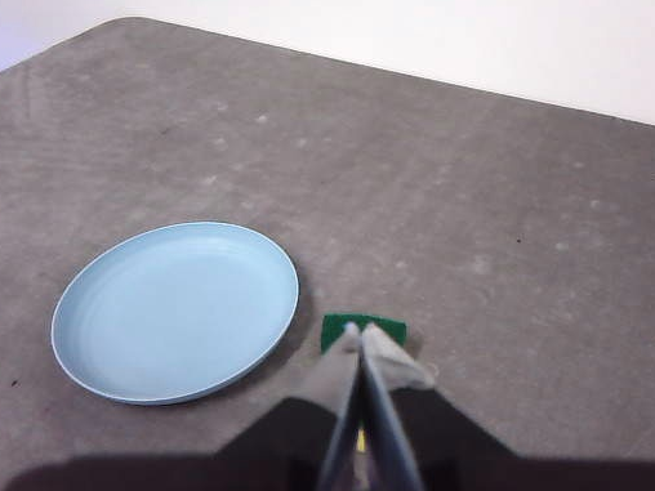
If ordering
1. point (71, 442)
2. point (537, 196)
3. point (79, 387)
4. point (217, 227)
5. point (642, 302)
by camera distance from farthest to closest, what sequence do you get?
point (537, 196), point (217, 227), point (642, 302), point (79, 387), point (71, 442)

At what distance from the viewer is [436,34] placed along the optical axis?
778mm

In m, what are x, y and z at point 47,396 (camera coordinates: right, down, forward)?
(-0.214, 0.116, 0.465)

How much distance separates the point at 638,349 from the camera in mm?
463

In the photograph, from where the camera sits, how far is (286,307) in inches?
19.76

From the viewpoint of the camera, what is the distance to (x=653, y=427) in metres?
0.414

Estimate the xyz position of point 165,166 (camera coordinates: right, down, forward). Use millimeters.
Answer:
(-187, -91, 685)

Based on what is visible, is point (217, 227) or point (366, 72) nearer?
point (217, 227)

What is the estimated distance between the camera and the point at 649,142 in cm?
68.2

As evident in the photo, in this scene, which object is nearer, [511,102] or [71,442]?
[71,442]

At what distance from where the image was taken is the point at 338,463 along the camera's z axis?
97 mm

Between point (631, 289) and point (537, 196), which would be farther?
point (537, 196)

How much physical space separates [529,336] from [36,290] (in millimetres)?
439

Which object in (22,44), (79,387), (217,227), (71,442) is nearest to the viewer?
(71,442)

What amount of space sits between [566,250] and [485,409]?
0.203 metres

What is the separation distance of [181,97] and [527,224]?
499 mm

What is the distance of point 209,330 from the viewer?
0.498 meters

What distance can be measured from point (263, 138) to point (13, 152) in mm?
296

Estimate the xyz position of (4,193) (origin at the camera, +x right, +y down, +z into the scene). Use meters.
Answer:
(-0.351, -0.057, 0.659)

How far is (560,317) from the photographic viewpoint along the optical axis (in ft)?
1.615

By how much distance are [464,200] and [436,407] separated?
0.545 m

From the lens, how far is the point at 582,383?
44.4 cm

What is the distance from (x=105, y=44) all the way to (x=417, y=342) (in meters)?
0.746
